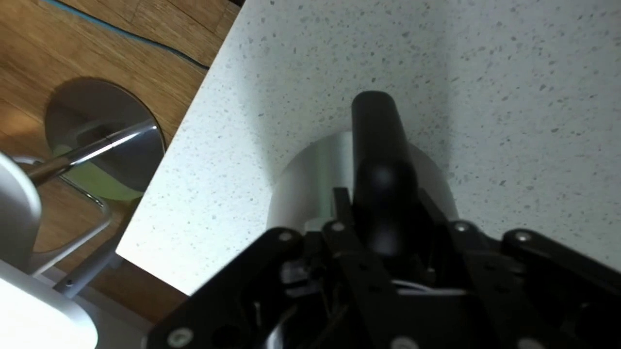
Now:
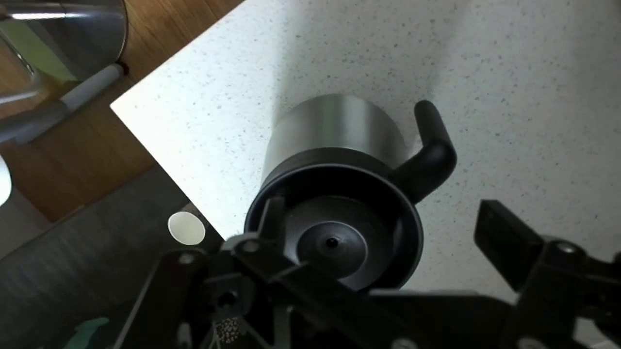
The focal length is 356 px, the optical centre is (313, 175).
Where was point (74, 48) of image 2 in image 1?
[128, 169]
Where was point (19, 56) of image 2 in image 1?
[88, 195]
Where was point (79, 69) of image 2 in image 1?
[137, 186]
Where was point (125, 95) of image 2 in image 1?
[124, 237]
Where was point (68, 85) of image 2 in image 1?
[134, 202]
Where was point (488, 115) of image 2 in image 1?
[531, 112]
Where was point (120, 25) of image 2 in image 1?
[155, 135]
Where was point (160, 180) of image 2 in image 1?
hidden
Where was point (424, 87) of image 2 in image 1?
[430, 112]
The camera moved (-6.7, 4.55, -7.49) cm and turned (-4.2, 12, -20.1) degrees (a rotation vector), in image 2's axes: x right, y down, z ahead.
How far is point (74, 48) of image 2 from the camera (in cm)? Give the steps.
Match in image 1: (128, 169)
Lens distortion: small
Without the rotation = (128, 169) rotated by (4.2, -12, 20.1) degrees = (40, 53)
Shift in x = 40 − 74 = -34 px
Pixels from centre = 40 − 313 = -273 px
Depth = (focal length × move right − pixels from centre × move ahead) / shift = (356 × (-6.7) − (-273) × (-7.49)) / (-34) = (-2385.2 − 2044.77) / (-34) = -4429.97 / (-34) = 130.3 cm
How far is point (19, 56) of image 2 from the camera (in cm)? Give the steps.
Match in image 1: (88, 195)
Lens distortion: small
Without the rotation = (88, 195) rotated by (4.2, -12, 20.1) degrees = (-22, 63)
Shift in x = -22 − 19 = -41 px
Pixels from centre = -22 − 313 = -335 px
Depth = (focal length × move right − pixels from centre × move ahead) / shift = (356 × (-6.7) − (-335) × (-7.49)) / (-41) = (-2385.2 − 2509.15) / (-41) = -4894.35 / (-41) = 119.4 cm
